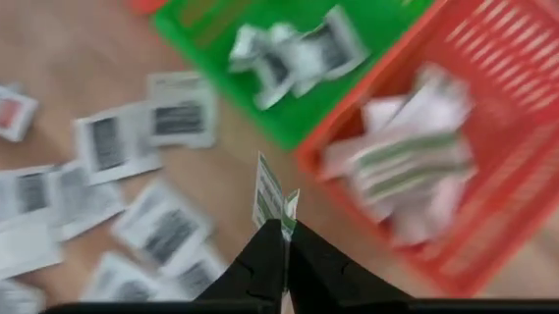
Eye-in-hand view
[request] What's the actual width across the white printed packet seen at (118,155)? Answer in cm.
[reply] Something like 5.3 cm.
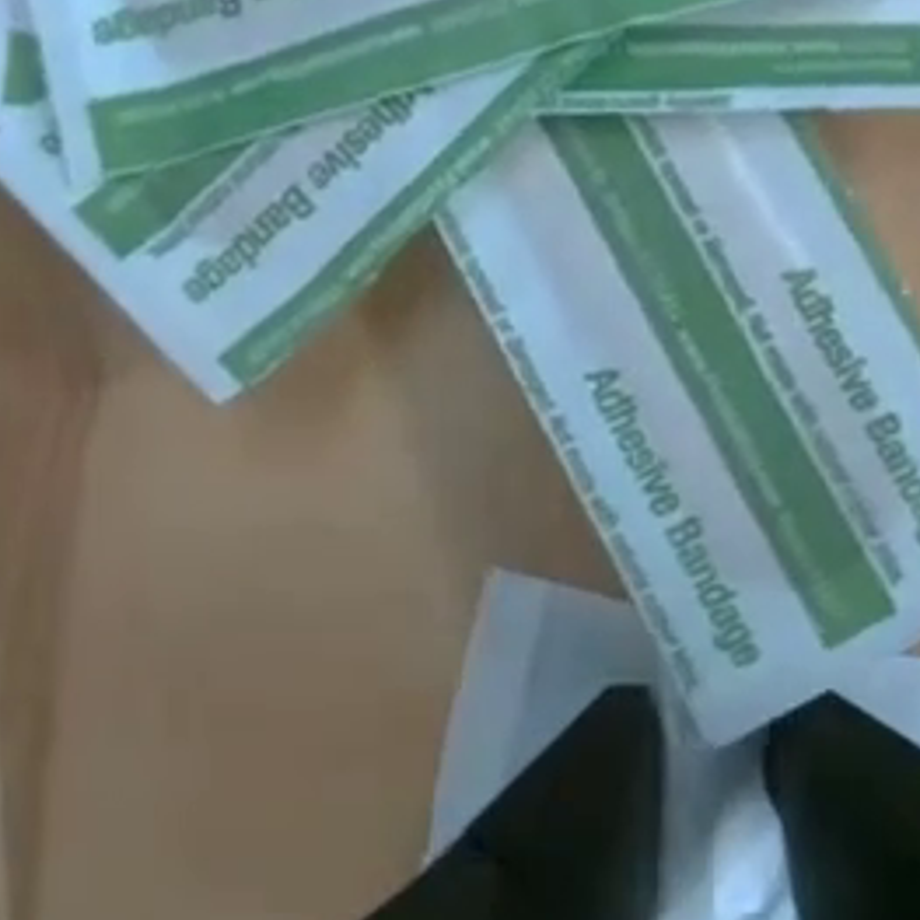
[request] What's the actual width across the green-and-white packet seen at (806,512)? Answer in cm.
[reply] Something like 2.9 cm.
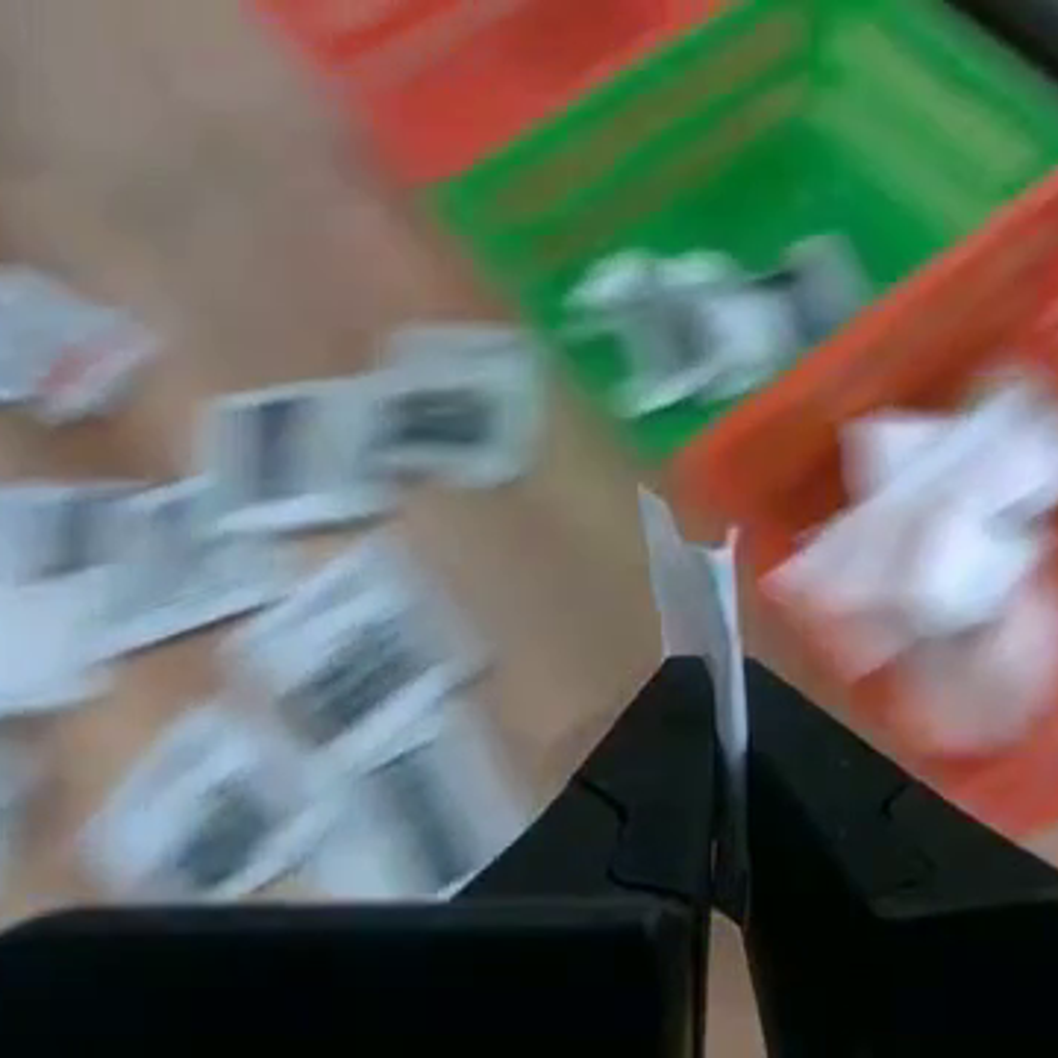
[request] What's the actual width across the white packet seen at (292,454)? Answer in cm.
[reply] Something like 5.3 cm.
